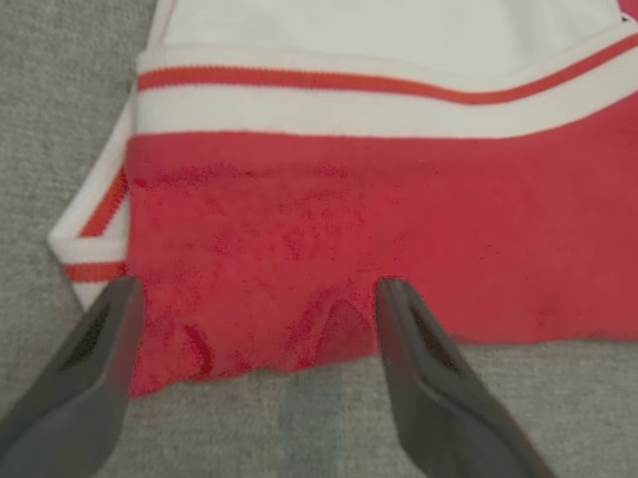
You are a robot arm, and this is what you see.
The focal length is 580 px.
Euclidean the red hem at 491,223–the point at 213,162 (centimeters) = 7
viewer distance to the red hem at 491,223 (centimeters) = 15
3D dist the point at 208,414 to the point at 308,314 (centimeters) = 3
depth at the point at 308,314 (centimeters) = 12
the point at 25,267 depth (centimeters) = 9
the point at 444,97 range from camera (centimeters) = 15
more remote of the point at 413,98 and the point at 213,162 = point at 413,98
